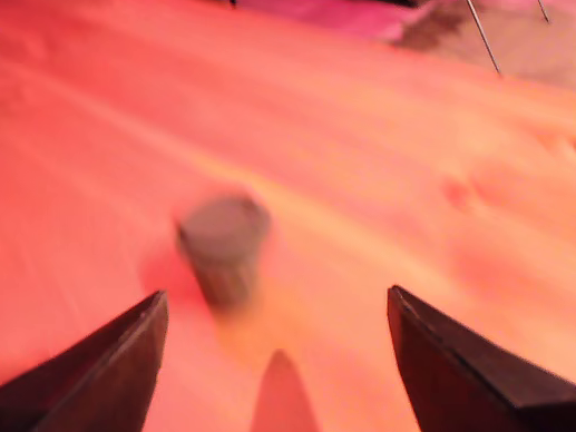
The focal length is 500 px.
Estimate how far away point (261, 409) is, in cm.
16.4
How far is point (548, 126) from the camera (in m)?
0.275
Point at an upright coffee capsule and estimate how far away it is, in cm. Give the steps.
Location: (223, 247)
Edges: (193, 270), (268, 232)
Size in pixels = √((268 - 193)² + (270 - 232)²) = 84 px
Real size ≈ 2.9 cm
Distance from the camera = focal length × real size / size in pixels = 500 × 2.9 / 84 = 17.3 cm
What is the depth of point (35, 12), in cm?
45.0
